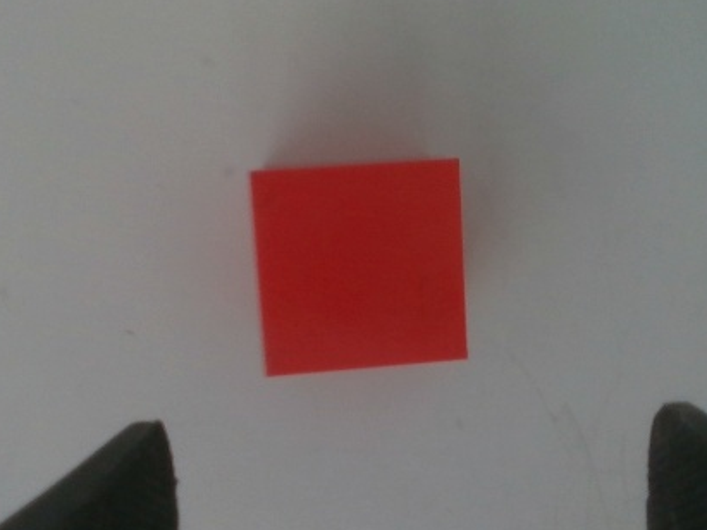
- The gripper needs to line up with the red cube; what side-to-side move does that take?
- Left: 1.3 cm.
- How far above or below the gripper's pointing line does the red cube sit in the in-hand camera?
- Up: 0.6 cm.
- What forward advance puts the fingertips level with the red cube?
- 6.9 cm.
